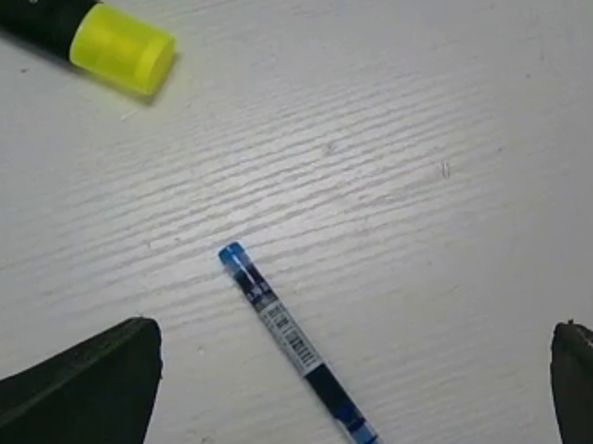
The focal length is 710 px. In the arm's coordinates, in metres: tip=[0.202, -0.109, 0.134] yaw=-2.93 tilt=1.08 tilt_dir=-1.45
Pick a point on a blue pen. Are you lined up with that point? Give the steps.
Blue pen: at (292, 341)
Where the gripper would land, going straight down: (313, 362)
Gap right in the image ≈ -0.007 m
Gap up in the image ≈ 0.009 m
Image right, in the arm's axes = (cos(yaw), sin(yaw)) = (cos(-2.93), sin(-2.93)) = (-0.978, -0.210)
Image up, in the arm's axes = (-sin(yaw), cos(yaw)) = (0.210, -0.978)
Move = gap right × image right + gap up × image up = -0.007 × (-0.978, -0.210) + 0.009 × (0.210, -0.978) = (0.009, -0.007) m
Goal = tip + move = (0.202, -0.109) + (0.009, -0.007) = (0.211, -0.116) m
Distance to move = √(0.009² + (-0.007)²) = 0.011 m
Lined up (within 0.02 m)? 0.011 < 0.02, so yes
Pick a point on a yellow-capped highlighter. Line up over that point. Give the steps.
Yellow-capped highlighter: at (61, 20)
Where the gripper would land, going straight down: (313, 362)
Gap right in the image ≈ -0.098 m
Gap up in the image ≈ 0.128 m
Image right, in the arm's axes = (cos(yaw), sin(yaw)) = (cos(-2.93), sin(-2.93)) = (-0.978, -0.210)
Image up, in the arm's axes = (-sin(yaw), cos(yaw)) = (0.210, -0.978)
Move = gap right × image right + gap up × image up = -0.098 × (-0.978, -0.210) + 0.128 × (0.210, -0.978) = (0.123, -0.105) m
Goal = tip + move = (0.202, -0.109) + (0.123, -0.105) = (0.325, -0.214) m
Distance to move = √(0.123² + (-0.105)²) = 0.162 m
Lined up to begin with (within 0.02 m)? 0.162 ≥ 0.02, so no
